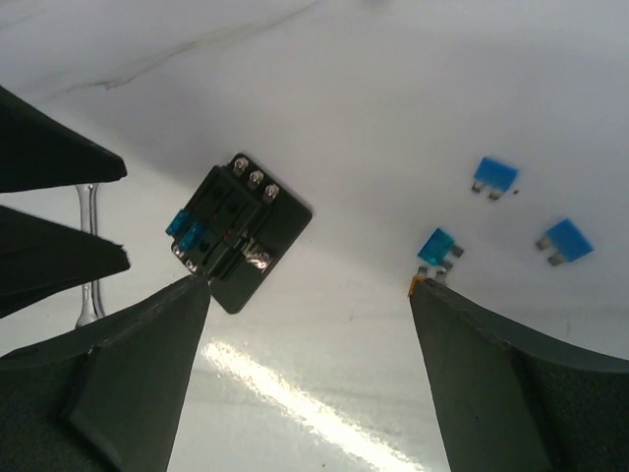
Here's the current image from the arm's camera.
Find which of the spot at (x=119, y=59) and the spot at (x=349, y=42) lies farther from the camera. The spot at (x=119, y=59).
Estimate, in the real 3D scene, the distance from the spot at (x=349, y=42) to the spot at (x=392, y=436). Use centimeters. 23.4 centimetres.
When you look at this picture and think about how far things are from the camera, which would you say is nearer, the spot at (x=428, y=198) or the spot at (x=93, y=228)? The spot at (x=428, y=198).
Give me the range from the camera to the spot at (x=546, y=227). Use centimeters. 19.2 centimetres.
